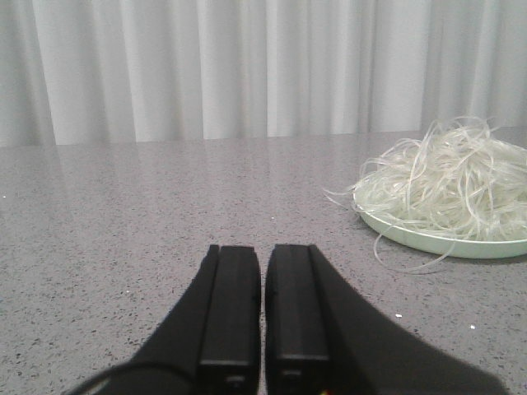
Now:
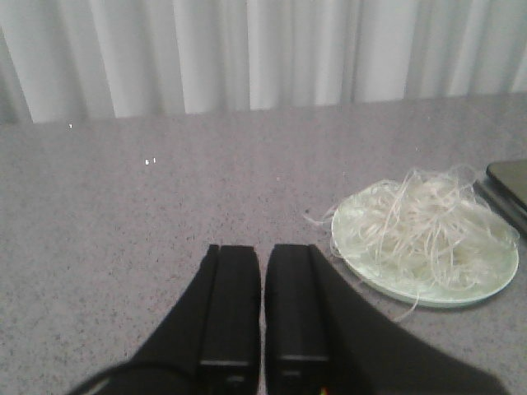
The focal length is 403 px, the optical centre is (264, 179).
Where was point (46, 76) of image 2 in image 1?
[75, 100]
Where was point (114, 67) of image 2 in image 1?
[139, 91]
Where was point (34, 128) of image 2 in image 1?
[55, 149]
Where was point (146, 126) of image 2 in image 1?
[164, 146]
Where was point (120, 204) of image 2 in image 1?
[131, 189]
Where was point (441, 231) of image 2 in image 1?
[474, 171]
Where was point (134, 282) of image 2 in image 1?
[138, 237]
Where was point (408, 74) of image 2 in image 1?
[423, 104]
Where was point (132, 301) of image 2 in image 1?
[134, 250]
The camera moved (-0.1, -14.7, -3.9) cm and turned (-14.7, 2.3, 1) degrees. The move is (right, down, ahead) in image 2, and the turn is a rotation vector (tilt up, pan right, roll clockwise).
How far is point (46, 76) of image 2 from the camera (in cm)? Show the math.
Same point in image 1: (75, 100)
Lens distortion: small
Corrected for the turn = (75, 100) rotated by (14.7, -2.3, -1) degrees = (34, -15)
Shift in y = -15 − 76 = -91 px
Pixels from centre = -15 − 179 = -194 px
Depth = (focal length × move down − pixels from centre × move ahead) / shift = (403 × (-14.7) − (-194) × (-3.9)) / (-91) = (-5924.1 − 756.6) / (-91) = -6680.7 / (-91) = 73.4 cm
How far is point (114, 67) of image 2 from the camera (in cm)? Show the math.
Same point in image 1: (139, 91)
Lens distortion: small
Corrected for the turn = (139, 91) rotated by (14.7, -2.3, -1) degrees = (105, -26)
Shift in y = -26 − 67 = -93 px
Pixels from centre = -26 − 179 = -205 px
Depth = (focal length × move down − pixels from centre × move ahead) / shift = (403 × (-14.7) − (-205) × (-3.9)) / (-93) = (-5924.1 − 799.5) / (-93) = -6723.6 / (-93) = 72.3 cm
